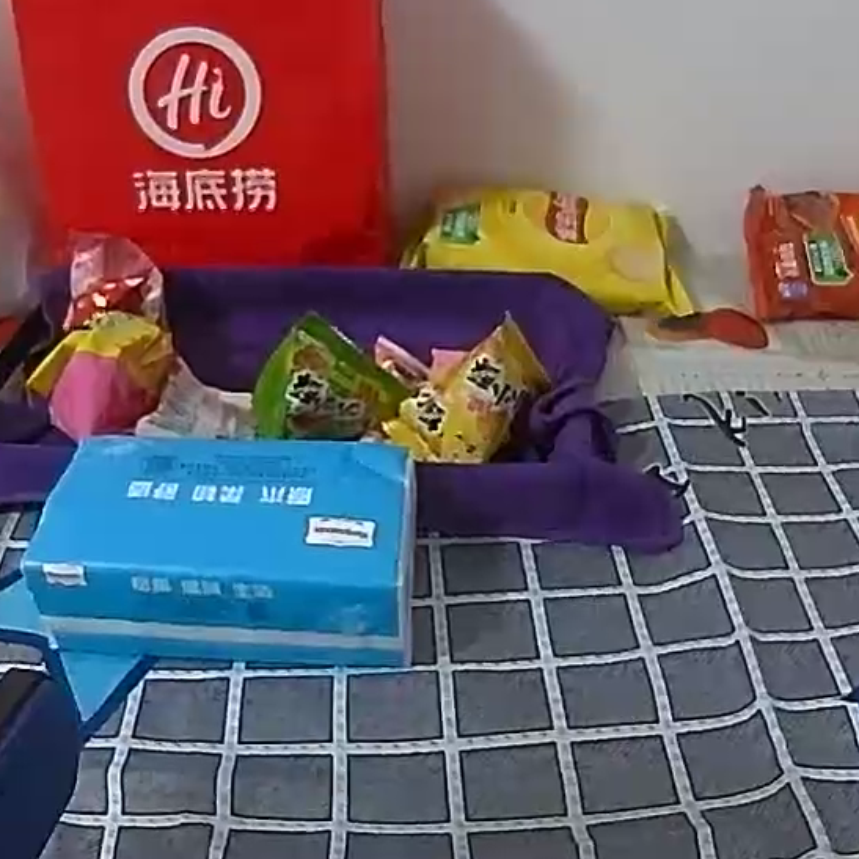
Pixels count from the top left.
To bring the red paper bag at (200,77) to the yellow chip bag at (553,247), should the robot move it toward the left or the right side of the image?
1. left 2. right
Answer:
2
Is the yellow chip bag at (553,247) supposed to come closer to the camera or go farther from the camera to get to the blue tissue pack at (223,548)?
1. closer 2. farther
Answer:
1
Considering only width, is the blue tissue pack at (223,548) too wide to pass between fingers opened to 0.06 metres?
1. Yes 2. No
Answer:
1
